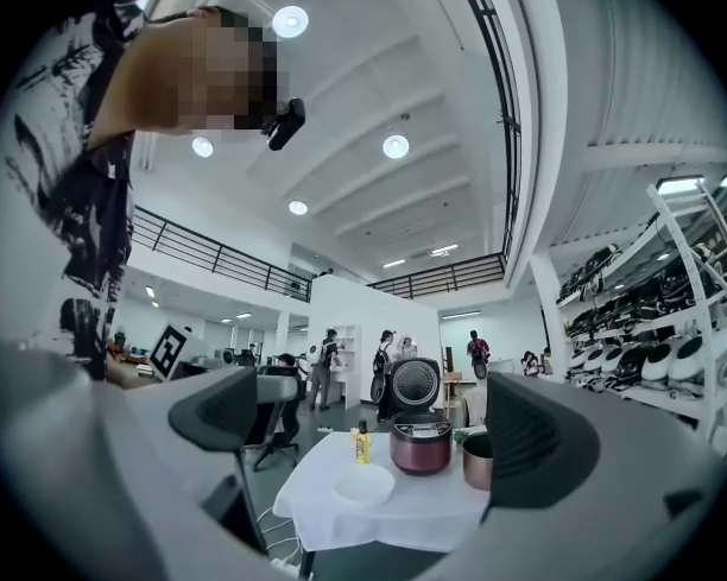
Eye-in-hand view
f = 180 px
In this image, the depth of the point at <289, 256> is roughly 581.6 centimeters.
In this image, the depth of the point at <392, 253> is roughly 879.9 centimeters.
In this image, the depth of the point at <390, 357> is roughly 310.2 centimeters.
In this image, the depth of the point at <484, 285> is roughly 427.8 centimeters.
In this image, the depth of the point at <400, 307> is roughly 400.0 centimeters.
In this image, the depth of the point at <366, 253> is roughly 894.4 centimeters.
